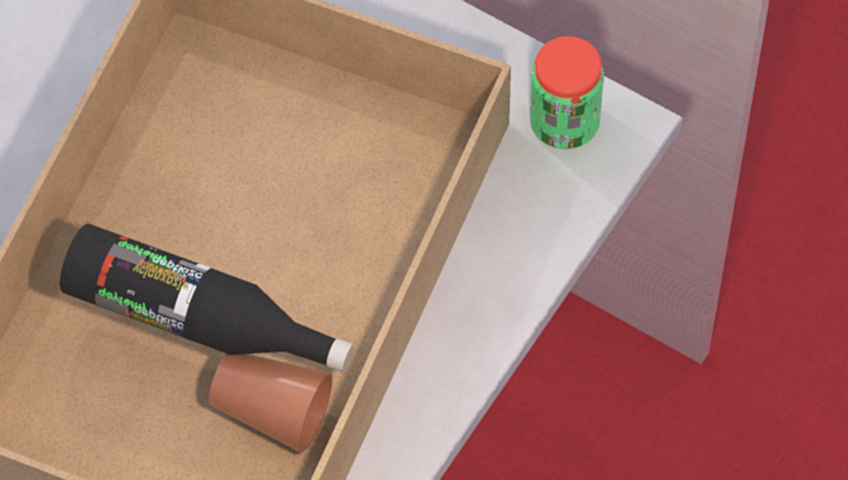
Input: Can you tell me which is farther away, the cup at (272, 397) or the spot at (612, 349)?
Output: The spot at (612, 349)
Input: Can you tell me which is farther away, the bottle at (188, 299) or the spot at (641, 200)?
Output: The spot at (641, 200)
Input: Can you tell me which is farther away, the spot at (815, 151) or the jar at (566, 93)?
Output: The spot at (815, 151)
